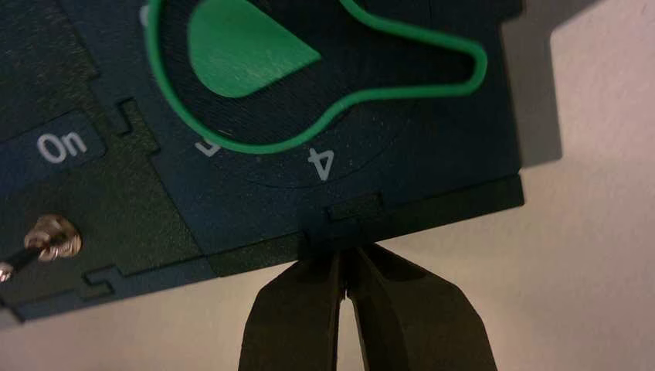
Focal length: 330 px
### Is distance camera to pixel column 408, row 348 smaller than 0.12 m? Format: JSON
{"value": true}

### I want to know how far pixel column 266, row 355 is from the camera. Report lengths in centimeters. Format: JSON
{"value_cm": 6.9}

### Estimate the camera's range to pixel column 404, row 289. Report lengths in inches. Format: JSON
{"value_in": 3.3}

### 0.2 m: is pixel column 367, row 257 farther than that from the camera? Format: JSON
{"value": false}

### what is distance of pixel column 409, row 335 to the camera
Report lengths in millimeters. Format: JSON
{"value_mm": 69}

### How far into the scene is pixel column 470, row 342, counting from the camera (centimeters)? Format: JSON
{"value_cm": 7.0}

